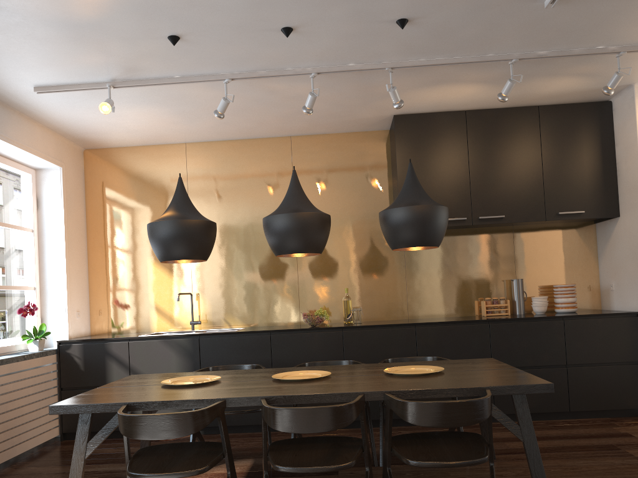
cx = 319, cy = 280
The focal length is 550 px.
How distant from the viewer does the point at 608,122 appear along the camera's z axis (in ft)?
16.2

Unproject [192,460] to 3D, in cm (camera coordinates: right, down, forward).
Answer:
(-61, 87, 266)

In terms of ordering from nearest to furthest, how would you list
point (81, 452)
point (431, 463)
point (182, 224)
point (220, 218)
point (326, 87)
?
point (431, 463) → point (81, 452) → point (182, 224) → point (326, 87) → point (220, 218)

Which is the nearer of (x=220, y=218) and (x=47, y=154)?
(x=47, y=154)

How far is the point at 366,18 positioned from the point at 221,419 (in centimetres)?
243

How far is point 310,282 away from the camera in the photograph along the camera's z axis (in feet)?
18.0

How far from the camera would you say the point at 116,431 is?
487 cm

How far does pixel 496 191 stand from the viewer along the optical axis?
497 centimetres

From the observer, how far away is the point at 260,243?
5.53m

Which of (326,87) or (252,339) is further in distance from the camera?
(252,339)

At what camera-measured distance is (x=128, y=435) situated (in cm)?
249

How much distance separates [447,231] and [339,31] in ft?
8.45

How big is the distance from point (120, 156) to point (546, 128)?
413 cm

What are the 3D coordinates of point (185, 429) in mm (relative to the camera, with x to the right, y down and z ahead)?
(-597, 668, 2472)

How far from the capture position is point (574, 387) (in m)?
4.67

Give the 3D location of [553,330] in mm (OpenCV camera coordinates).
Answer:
(1997, 430, 4691)

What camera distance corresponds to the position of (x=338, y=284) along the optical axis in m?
5.49

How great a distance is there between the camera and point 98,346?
4862 millimetres

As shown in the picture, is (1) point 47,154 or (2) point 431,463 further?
(1) point 47,154

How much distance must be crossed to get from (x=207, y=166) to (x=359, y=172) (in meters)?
1.54

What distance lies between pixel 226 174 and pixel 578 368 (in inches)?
147

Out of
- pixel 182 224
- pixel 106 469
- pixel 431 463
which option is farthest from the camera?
pixel 106 469

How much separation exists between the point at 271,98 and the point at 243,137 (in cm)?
110
